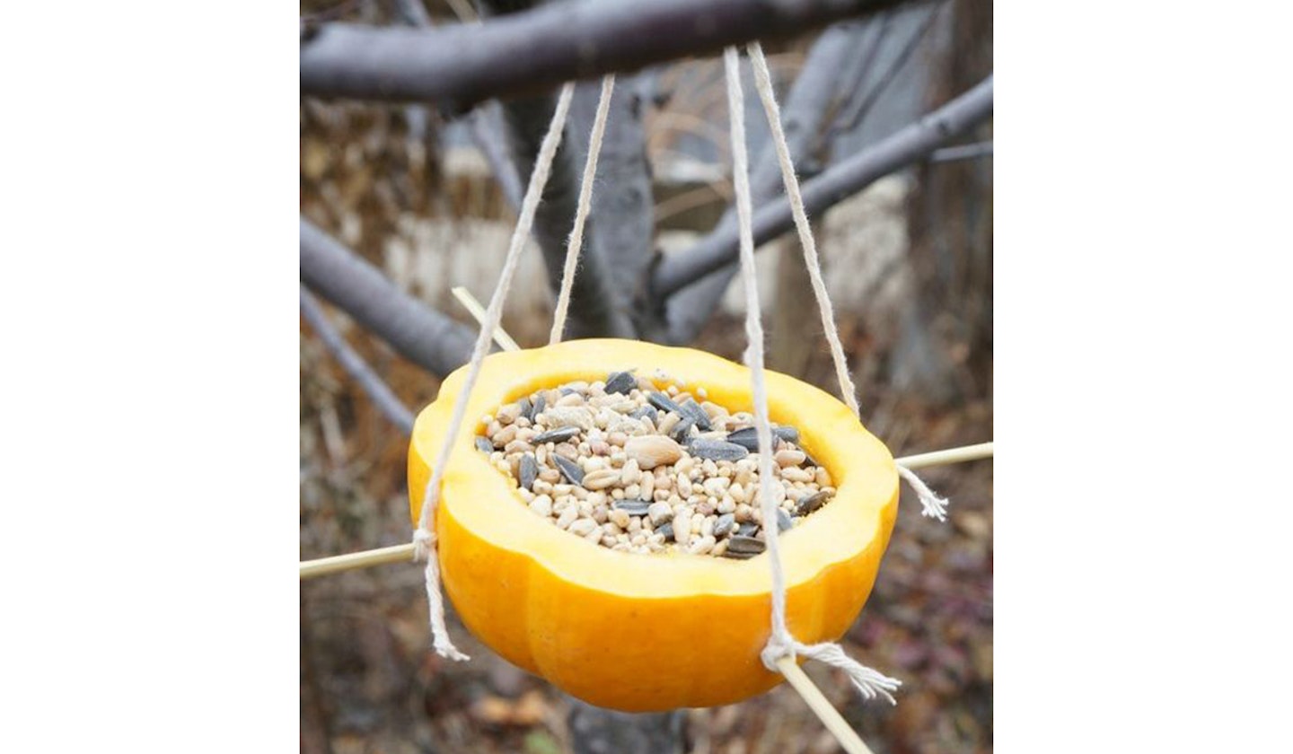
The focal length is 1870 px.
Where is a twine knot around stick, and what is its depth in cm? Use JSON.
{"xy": [834, 660], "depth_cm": 48.9}
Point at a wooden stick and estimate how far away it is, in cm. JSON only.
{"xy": [405, 552], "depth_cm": 53.4}
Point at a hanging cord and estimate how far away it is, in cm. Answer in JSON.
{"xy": [764, 430], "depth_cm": 47.4}
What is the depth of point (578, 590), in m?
0.48
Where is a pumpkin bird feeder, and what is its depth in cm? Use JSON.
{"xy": [631, 571], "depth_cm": 48.6}
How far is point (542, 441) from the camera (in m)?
0.55
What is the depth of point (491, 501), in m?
0.51
